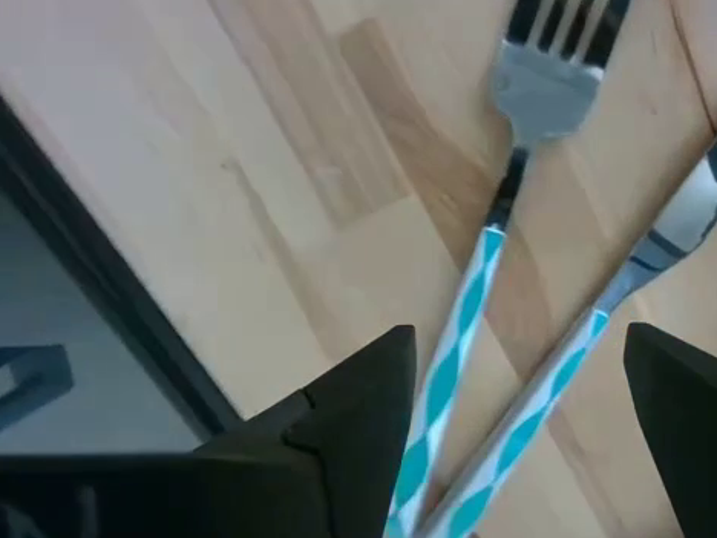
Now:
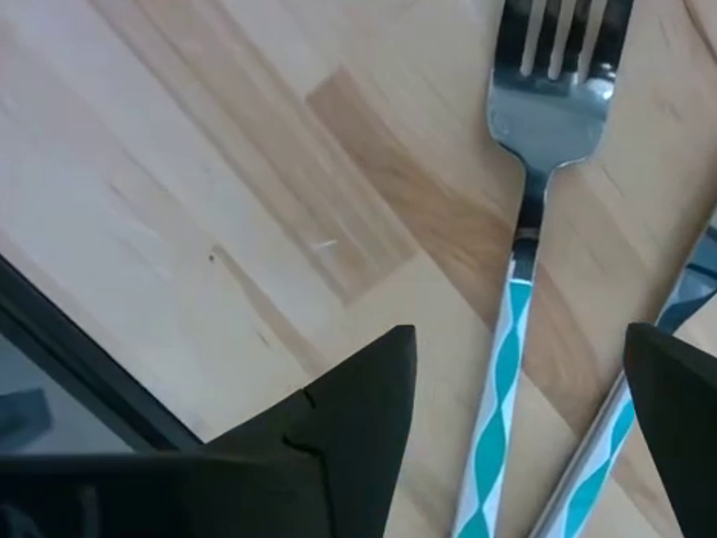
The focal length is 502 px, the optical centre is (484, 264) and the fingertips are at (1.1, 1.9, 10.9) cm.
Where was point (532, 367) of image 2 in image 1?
[492, 313]
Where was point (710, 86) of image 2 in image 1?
[684, 92]
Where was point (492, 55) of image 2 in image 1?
[505, 26]
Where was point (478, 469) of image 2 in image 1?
[430, 397]
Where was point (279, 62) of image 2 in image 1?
[318, 0]
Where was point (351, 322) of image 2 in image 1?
[339, 247]
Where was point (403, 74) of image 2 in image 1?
[425, 32]
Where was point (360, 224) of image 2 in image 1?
[364, 159]
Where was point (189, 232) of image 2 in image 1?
[210, 142]
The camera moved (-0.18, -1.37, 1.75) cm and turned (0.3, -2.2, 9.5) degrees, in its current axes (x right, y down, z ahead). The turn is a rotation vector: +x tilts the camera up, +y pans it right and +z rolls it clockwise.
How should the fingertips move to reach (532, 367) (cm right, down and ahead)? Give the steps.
Match in image 1: (492, 313)
Lens distortion: small
With the camera's turn undone = (492, 313) rotated by (-0.3, 2.2, -9.5) degrees = (519, 312)
Shift in y = 312 - 367 = -55 px
Pixels from centre = 312 - 264 = 48 px
Depth = (focal length · move down - pixels from centre · move ahead) / shift = (502 · (-1.37) - 48 · 1.75) / (-55) = (-687.74 - 84) / (-55) = -771.74 / (-55) = 14.0 cm
Right of the camera = (x - centre x) · depth / focal length = (532 - 484) · 14.0 / 502 = 1.3 cm
Down from the camera = (y - centre y) · depth / focal length = (367 - 264) · 14.0 / 502 = 2.9 cm
From the fingertips = (right, down, depth) - fingertips = (1.3, 2.9, 14.0) - (1.1, 1.9, 10.9) = (0.2, 1.0, 3.1) cm
Between the fingers? no
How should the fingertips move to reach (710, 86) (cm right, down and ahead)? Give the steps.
Match in image 1: (684, 92)
Lens distortion: small
With the camera's turn undone = (684, 92) rotated by (-0.3, 2.2, -9.5) degrees = (675, 60)
Shift in x = 675 - 710 = -35 px
Pixels from centre = 675 - 484 = 191 px
Depth = (focal length · move right - pixels from centre · move ahead) / shift = (502 · (-0.18) - 191 · 1.75) / (-35) = (-90.36 - 334.25) / (-35) = -424.61 / (-35) = 12.1 cm
Right of the camera = (x - centre x) · depth / focal length = (710 - 484) · 12.1 / 502 = 5.4 cm
Down from the camera = (y - centre y) · depth / focal length = (86 - 264) · 12.1 / 502 = -4.3 cm
From the fingertips = (right, down, depth) - fingertips = (5.4, -4.3, 12.1) - (1.1, 1.9, 10.9) = (4.3, -6.2, 1.2) cm
Between the fingers? no
